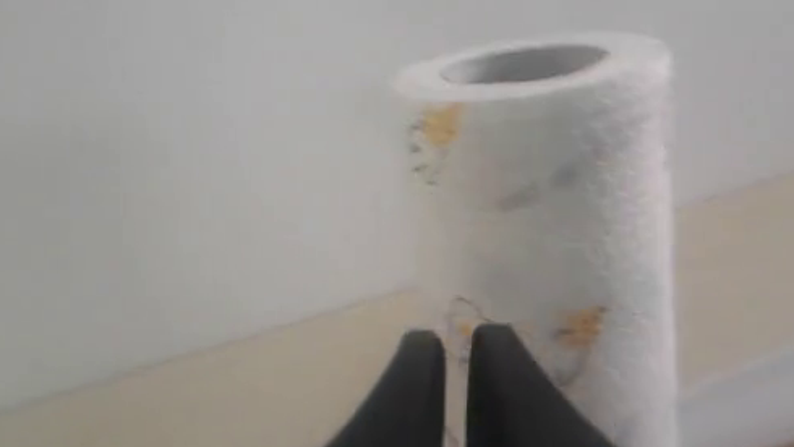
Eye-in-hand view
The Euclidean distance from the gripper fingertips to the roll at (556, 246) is 0.100 meters.
